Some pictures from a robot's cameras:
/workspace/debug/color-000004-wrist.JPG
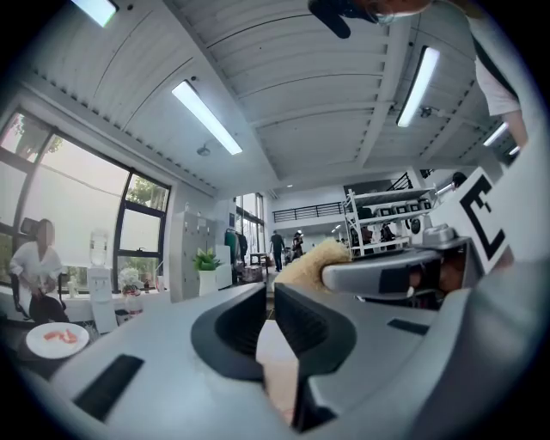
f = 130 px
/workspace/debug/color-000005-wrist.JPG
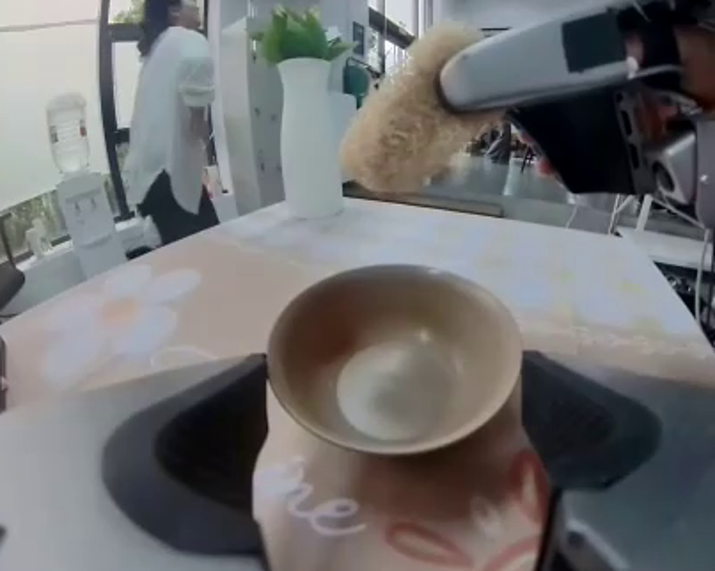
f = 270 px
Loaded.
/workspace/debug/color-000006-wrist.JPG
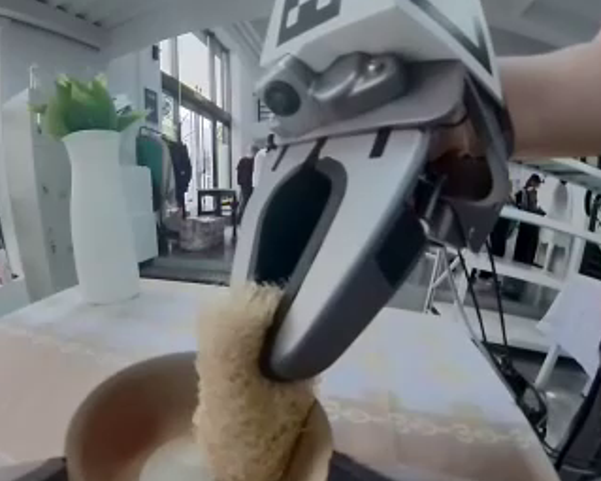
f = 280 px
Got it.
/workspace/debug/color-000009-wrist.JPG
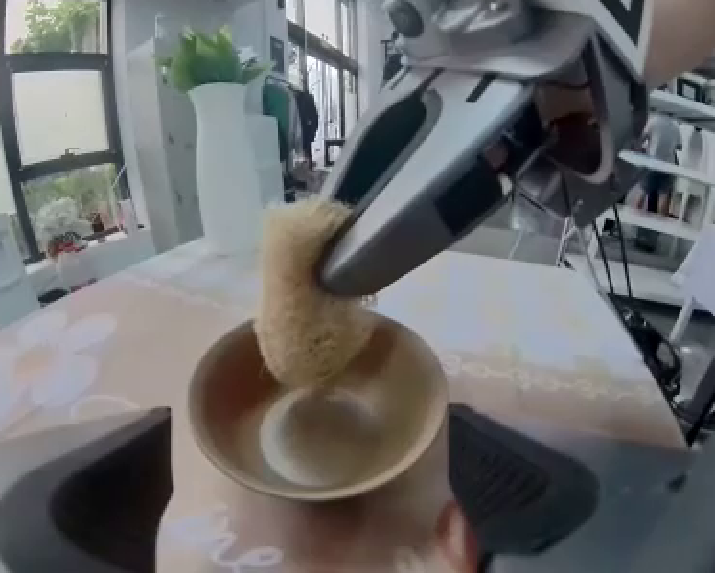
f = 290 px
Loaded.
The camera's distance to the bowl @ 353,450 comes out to 0.13 m.
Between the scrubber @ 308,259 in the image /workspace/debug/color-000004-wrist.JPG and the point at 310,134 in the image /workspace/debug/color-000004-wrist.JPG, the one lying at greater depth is the point at 310,134 in the image /workspace/debug/color-000004-wrist.JPG.
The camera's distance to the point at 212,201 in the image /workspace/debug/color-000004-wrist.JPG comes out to 3.47 m.
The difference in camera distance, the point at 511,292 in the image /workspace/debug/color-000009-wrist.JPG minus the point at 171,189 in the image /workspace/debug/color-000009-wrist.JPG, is -1.52 m.
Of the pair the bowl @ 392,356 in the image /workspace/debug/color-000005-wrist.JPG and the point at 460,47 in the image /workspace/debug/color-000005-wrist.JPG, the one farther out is the bowl @ 392,356 in the image /workspace/debug/color-000005-wrist.JPG.
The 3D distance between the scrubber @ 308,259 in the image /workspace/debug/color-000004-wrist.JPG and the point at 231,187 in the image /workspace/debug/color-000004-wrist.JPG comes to 3.59 m.
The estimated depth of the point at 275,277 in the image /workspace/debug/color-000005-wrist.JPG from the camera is 0.27 m.
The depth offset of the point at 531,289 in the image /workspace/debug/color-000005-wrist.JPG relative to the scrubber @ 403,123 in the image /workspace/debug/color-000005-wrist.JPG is 0.09 m.
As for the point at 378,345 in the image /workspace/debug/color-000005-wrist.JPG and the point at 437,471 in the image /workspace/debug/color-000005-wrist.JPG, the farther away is the point at 378,345 in the image /workspace/debug/color-000005-wrist.JPG.
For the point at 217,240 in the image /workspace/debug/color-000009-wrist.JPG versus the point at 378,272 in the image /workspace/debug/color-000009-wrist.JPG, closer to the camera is the point at 378,272 in the image /workspace/debug/color-000009-wrist.JPG.
